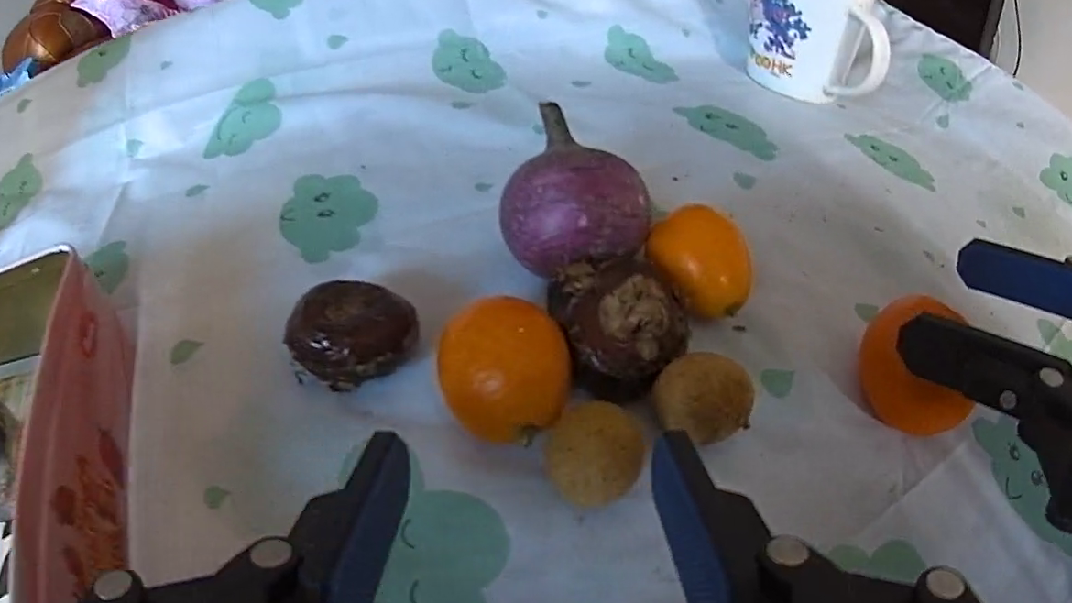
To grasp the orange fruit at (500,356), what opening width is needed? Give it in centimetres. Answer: 3.5 cm
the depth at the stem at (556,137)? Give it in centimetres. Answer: 18.9 cm
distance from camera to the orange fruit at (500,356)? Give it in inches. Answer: 5.5 in
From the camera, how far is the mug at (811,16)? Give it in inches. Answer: 11.7 in
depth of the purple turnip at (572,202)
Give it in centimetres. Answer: 17.1 cm
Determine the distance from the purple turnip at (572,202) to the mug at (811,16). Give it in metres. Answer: 0.264 m
